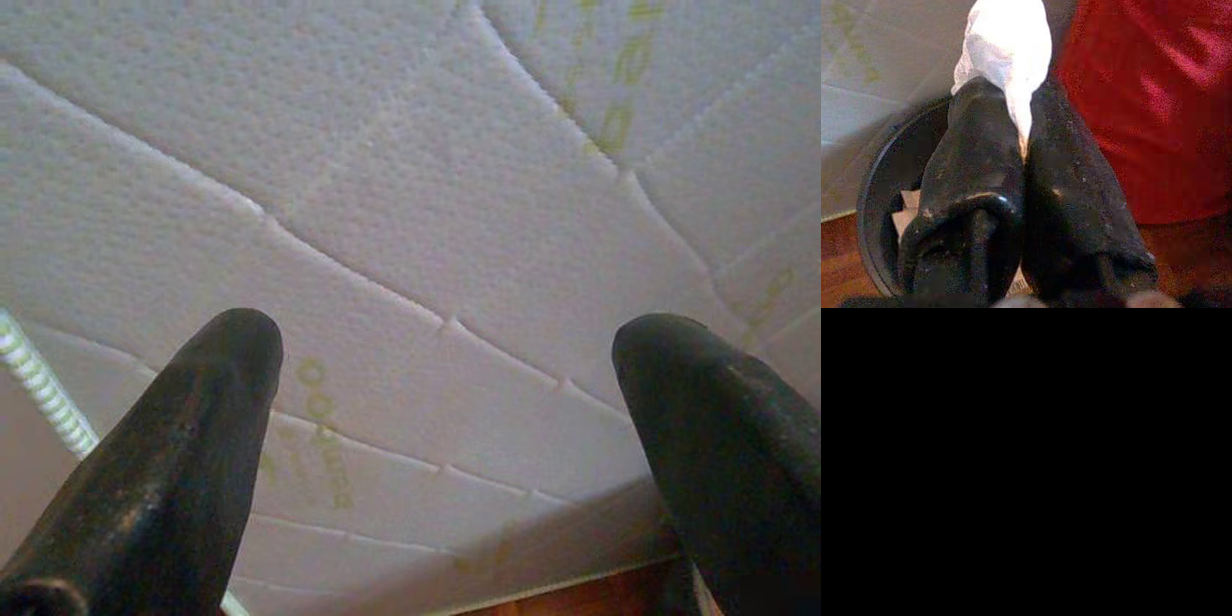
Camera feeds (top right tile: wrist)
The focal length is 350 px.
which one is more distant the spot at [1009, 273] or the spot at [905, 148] spot at [905, 148]
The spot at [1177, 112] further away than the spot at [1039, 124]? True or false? true
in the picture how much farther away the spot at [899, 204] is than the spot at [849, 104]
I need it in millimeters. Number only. 70
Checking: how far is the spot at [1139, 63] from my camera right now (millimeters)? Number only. 316
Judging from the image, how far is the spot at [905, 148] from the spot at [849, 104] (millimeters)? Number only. 86
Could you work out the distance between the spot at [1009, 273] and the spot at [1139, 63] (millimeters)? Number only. 294
